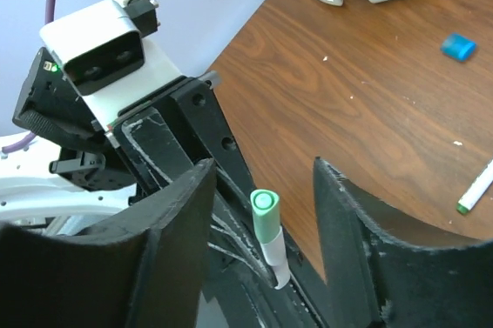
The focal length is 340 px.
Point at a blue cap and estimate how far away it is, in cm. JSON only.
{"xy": [456, 47], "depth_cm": 40.7}
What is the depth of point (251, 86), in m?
0.610
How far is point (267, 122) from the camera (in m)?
0.558
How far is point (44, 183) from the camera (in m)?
0.329
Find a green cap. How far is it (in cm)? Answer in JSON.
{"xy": [265, 201], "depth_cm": 14.4}
